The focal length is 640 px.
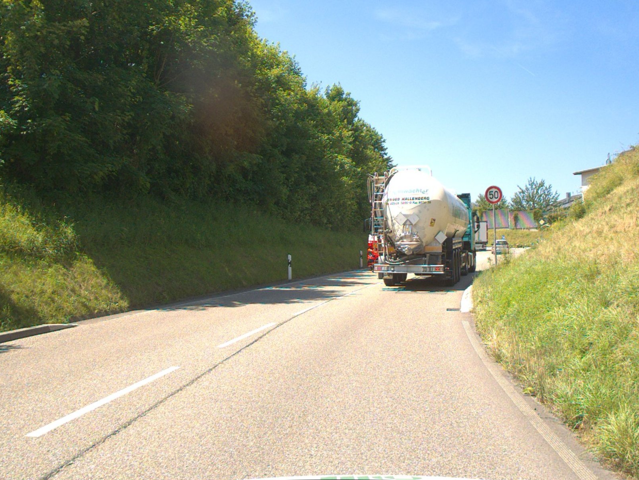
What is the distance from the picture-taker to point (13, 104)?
19.5 metres

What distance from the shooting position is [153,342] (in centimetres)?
1005

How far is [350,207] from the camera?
47775mm

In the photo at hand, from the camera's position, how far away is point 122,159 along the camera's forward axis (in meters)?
22.0

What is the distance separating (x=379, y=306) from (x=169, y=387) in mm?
9352

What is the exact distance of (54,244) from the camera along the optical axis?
15.4 m

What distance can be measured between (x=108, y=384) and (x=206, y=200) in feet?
74.7

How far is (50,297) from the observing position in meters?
13.5

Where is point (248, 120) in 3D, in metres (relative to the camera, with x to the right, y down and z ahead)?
(-3.31, -5.33, 30.22)

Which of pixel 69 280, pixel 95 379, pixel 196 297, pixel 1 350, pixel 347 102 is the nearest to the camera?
pixel 95 379

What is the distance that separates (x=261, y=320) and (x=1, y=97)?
10.6m

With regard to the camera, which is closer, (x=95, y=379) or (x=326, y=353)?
(x=95, y=379)

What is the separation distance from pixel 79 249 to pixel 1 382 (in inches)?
386

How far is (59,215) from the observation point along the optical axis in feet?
57.2

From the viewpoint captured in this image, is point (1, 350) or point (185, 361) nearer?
point (185, 361)

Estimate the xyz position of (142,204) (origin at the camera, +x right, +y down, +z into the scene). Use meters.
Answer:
(-6.28, -1.21, 23.05)

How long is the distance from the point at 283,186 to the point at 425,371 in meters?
30.3

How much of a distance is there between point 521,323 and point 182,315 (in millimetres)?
7446

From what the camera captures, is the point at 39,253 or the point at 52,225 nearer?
the point at 39,253

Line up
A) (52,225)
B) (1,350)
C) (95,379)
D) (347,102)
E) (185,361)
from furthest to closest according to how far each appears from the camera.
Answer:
1. (347,102)
2. (52,225)
3. (1,350)
4. (185,361)
5. (95,379)

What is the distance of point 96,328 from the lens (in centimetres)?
1173

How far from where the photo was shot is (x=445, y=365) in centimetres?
816

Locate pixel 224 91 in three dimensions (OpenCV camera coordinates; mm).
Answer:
(-3689, -5529, 25204)
